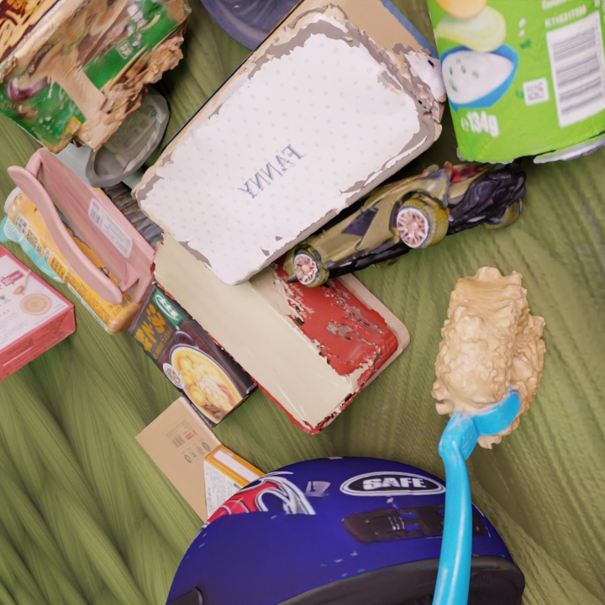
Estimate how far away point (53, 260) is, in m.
0.638
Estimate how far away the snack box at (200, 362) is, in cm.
62.1
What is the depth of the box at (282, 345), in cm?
51.5
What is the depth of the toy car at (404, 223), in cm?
41.3
